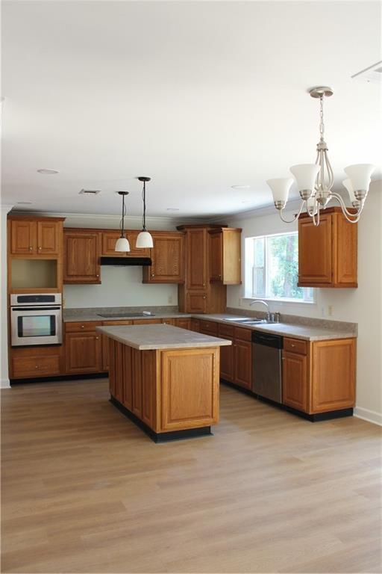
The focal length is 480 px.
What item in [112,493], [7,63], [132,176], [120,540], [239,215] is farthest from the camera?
[239,215]

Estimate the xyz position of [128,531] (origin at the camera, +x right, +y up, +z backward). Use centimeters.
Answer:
(-36, -141, -279)

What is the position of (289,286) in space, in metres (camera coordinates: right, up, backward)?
(1.30, 0.00, -6.40)

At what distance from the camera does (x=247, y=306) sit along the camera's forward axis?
723cm

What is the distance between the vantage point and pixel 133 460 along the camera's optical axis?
3.90m

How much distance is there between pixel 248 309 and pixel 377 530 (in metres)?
4.50

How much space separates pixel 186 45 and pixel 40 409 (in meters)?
4.39

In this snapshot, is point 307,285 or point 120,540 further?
point 307,285

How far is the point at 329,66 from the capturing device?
2191mm

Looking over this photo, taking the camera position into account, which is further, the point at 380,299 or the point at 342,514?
the point at 380,299

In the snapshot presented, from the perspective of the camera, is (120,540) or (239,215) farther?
(239,215)

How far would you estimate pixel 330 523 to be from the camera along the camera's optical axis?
2873 mm

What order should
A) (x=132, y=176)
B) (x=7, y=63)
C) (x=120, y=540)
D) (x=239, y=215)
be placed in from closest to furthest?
(x=7, y=63) → (x=120, y=540) → (x=132, y=176) → (x=239, y=215)

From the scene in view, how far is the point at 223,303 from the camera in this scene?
7812 millimetres

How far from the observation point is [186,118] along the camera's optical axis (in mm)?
2955

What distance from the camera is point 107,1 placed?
1.68 metres

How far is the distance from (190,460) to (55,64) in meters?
2.98

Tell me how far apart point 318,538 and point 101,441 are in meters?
2.22

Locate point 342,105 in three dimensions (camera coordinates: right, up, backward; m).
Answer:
(0.84, 1.01, -2.68)

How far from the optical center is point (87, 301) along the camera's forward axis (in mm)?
7547

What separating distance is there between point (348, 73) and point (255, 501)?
258cm

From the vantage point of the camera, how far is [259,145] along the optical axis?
3.58 meters

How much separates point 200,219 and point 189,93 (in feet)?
18.6
